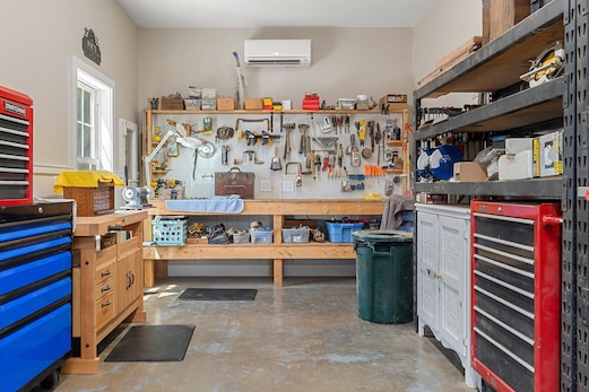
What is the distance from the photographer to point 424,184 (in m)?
3.11

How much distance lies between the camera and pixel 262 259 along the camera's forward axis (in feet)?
17.0

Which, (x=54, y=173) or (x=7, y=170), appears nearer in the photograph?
(x=7, y=170)

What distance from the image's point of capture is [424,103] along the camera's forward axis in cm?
486

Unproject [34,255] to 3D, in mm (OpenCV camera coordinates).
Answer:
(-1286, 296, 2046)

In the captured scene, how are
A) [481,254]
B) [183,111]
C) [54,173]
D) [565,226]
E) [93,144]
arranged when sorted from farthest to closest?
[183,111]
[93,144]
[54,173]
[481,254]
[565,226]

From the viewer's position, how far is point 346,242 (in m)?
4.93

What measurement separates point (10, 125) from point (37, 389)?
144 cm

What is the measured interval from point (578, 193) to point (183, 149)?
4.57 meters

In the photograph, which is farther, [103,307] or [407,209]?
[407,209]

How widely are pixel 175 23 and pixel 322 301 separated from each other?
12.6ft

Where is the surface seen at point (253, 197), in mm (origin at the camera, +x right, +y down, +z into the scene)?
(-523, 14, 5402)

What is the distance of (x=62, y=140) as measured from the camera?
11.1 feet

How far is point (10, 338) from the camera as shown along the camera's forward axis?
73.2 inches

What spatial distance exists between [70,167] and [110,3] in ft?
6.68

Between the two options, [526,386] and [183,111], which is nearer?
[526,386]

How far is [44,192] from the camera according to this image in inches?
120

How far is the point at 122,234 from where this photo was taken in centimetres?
459

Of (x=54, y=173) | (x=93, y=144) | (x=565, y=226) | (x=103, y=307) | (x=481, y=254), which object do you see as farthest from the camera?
(x=93, y=144)

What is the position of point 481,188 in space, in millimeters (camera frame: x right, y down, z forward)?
(982, -42, 2313)

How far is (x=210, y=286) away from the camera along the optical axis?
489 centimetres

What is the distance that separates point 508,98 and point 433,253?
125 cm

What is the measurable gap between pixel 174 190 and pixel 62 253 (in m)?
2.86
